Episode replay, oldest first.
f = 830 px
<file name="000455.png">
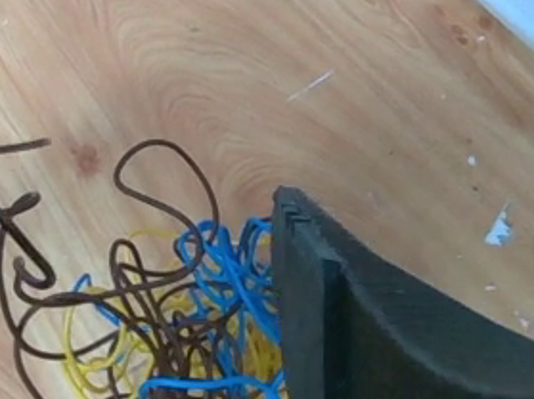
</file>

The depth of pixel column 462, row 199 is three hundred nineteen millimetres.
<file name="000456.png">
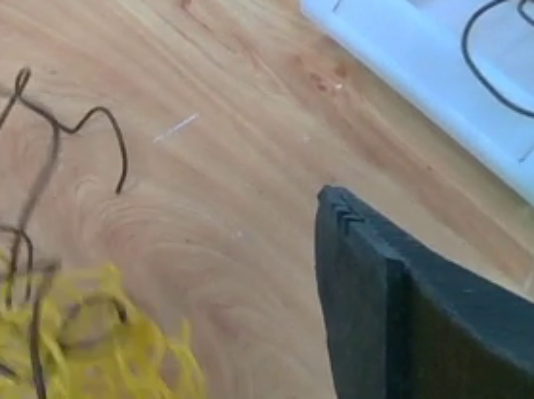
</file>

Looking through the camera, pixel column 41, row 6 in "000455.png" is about three hundred ninety-five millimetres away.
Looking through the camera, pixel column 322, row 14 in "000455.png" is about three hundred fifty-five millimetres away.
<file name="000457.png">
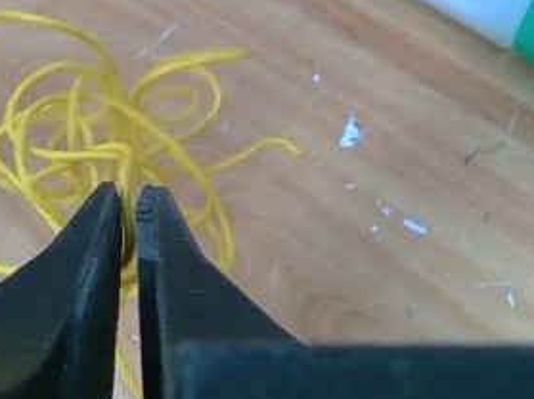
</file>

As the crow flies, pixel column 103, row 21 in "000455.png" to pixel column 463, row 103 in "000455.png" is one hundred seventy millimetres.
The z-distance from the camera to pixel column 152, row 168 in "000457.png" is three hundred fifteen millimetres.
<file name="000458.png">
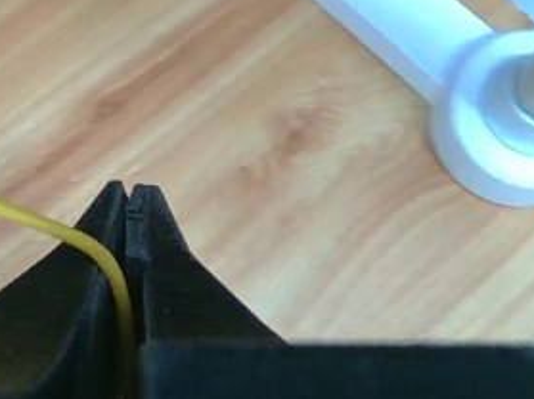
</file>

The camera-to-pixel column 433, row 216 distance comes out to three hundred four millimetres.
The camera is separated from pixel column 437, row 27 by two hundred ninety-eight millimetres.
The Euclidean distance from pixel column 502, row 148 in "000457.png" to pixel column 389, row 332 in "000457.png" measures seventy-six millimetres.
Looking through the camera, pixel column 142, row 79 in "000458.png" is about three hundred nine millimetres away.
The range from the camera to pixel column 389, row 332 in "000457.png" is two hundred eighty millimetres.
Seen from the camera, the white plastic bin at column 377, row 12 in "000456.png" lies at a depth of three hundred ten millimetres.
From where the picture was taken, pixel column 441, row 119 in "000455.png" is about three hundred twenty-nine millimetres away.
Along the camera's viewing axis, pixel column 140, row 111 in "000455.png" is three hundred sixty-four millimetres out.
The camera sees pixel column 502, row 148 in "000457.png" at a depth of two hundred ninety-eight millimetres.
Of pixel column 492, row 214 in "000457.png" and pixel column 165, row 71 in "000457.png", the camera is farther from pixel column 165, row 71 in "000457.png".
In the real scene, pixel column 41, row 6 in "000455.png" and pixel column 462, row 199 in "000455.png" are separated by two hundred twenty-one millimetres, point to point.
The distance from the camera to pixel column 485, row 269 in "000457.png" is two hundred eighty-three millimetres.
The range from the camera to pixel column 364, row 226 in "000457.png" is two hundred ninety-six millimetres.
